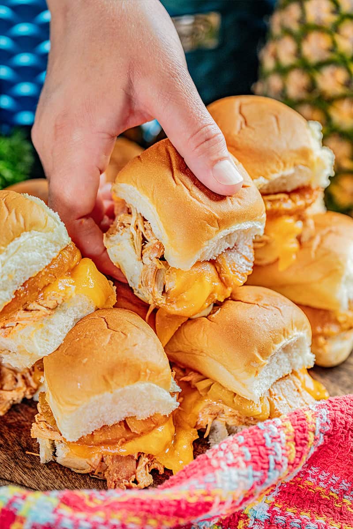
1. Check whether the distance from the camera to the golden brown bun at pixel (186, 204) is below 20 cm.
No.
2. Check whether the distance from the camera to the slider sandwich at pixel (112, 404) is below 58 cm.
Yes.
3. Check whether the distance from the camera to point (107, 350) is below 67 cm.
Yes.
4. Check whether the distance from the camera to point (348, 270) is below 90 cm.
Yes.
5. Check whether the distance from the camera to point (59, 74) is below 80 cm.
Yes.
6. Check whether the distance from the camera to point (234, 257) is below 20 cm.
No.
